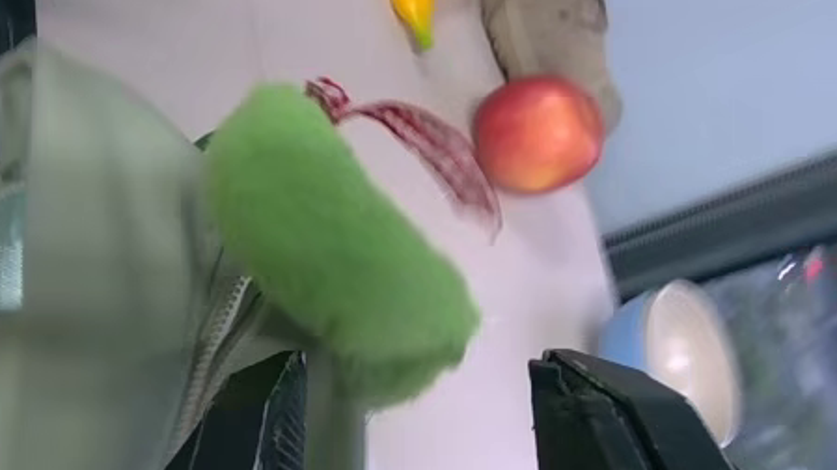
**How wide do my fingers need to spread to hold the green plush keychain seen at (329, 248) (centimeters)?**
2.3 cm.

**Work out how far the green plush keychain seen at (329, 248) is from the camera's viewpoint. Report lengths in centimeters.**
10.8 cm.

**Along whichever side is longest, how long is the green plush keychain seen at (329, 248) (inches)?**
2.0 in.

